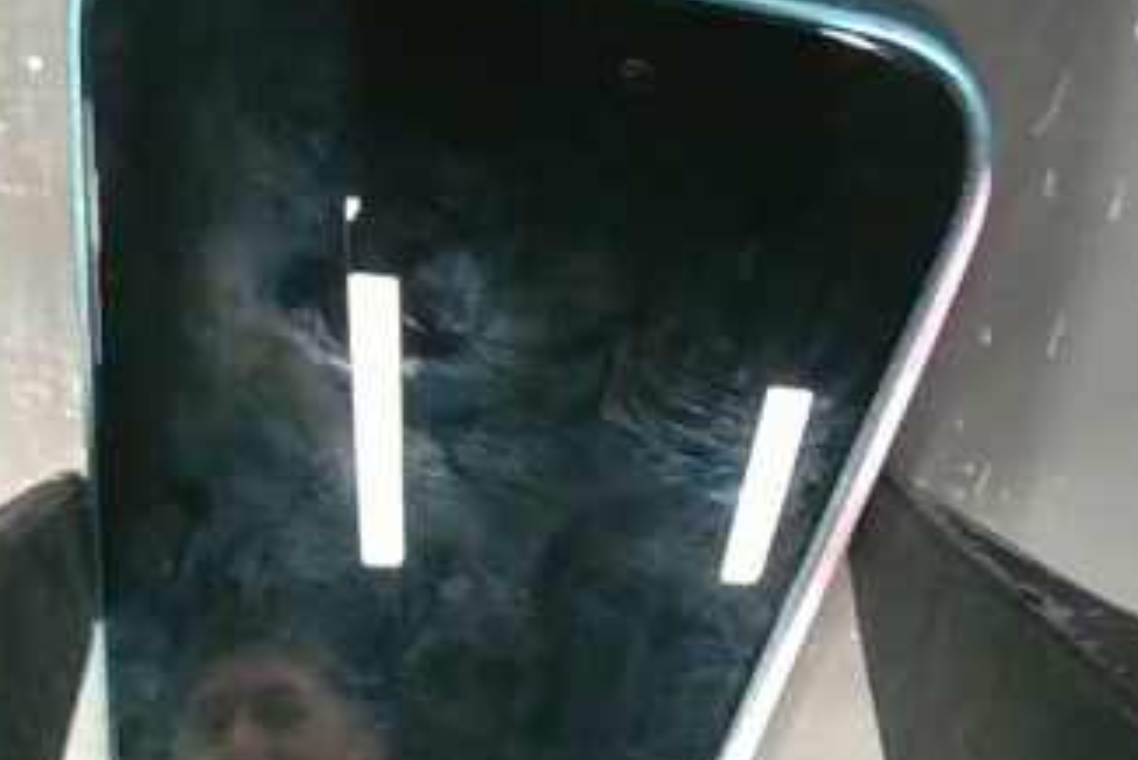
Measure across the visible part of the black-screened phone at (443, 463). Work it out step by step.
Physical size ≈ 7.2 cm
Endpoints: (89, 391), (847, 545)
Size in the image = √((847 − 89)² + (545 − 391)²) = 773 px
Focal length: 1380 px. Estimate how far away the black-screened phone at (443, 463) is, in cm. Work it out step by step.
Distance = focal length × physical size / size in the image = 1380 × 7.2 / 773 = 12.9 cm
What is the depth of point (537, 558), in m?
0.131
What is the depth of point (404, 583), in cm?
13.5
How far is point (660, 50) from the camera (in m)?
0.101
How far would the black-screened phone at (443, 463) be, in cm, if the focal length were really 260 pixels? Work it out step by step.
Distance = focal length × physical size / size in the image = 260 × 7.2 / 773 = 2.4 cm
